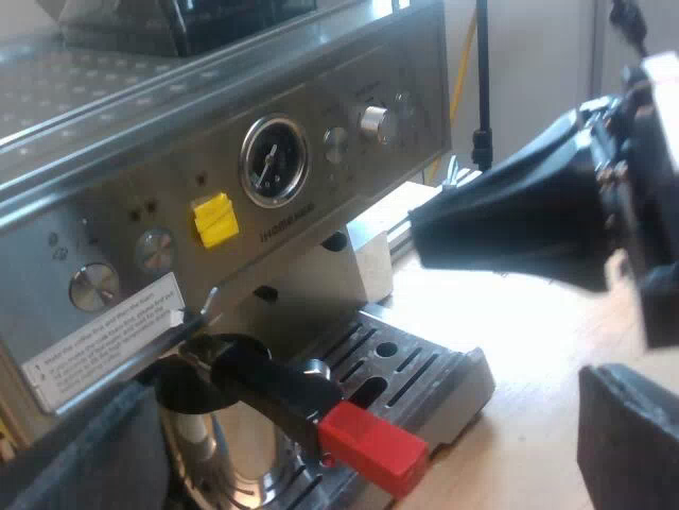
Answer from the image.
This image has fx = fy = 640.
Operator: I want to know how far the espresso machine at pixel column 212, row 138 is from the camera. Report lengths in inches. Answer in a sentence.
Robot: The espresso machine at pixel column 212, row 138 appears at a camera distance of 11 in.
Operator: is the drip tray at pixel column 424, row 372 more distant from the lens than the metal mug at pixel column 196, row 436
Reply YES or NO.
Robot: YES
Operator: Between the point at column 433, row 143 and the point at column 551, row 102, how much farther out is the latter in inches? Answer in a sentence.
Robot: Along the optical axis, the point at column 551, row 102 is offset behind the point at column 433, row 143 by 47 in.
